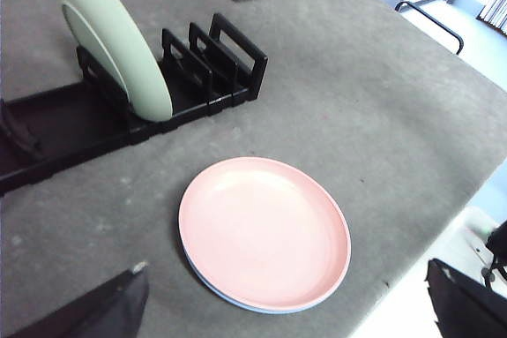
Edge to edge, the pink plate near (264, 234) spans 20 cm.
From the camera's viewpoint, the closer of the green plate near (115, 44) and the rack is the green plate.
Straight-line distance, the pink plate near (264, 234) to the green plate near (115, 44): 26 cm.
